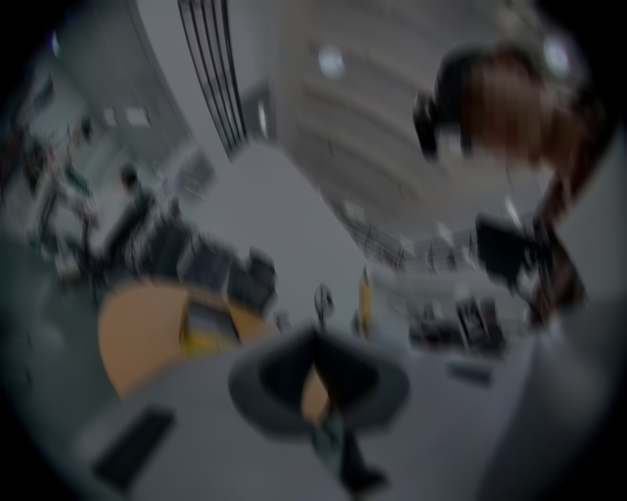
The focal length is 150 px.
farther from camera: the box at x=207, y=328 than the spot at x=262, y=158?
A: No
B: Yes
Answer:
A
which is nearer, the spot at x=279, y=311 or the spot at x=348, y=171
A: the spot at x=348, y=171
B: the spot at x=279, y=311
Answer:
B
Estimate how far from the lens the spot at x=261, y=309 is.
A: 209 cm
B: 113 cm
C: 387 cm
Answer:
B
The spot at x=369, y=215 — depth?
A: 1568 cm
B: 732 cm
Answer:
B
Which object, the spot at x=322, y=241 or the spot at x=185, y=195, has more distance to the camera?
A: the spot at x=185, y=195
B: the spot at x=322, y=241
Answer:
A
